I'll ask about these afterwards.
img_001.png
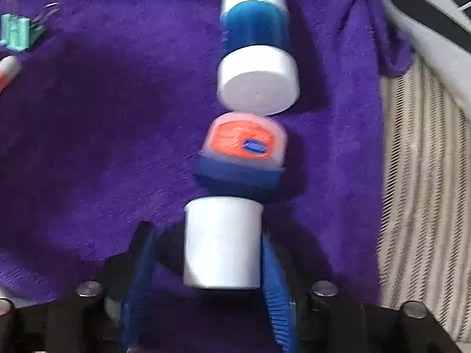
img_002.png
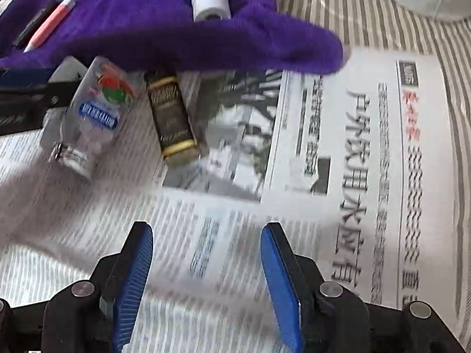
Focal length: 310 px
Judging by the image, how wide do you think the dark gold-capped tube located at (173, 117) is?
Roughly 2.3cm.
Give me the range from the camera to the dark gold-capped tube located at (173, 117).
Roughly 19.6cm.
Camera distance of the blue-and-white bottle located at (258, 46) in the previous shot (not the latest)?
Roughly 12.7cm.
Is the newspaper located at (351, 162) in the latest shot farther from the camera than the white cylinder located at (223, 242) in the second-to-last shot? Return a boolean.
True
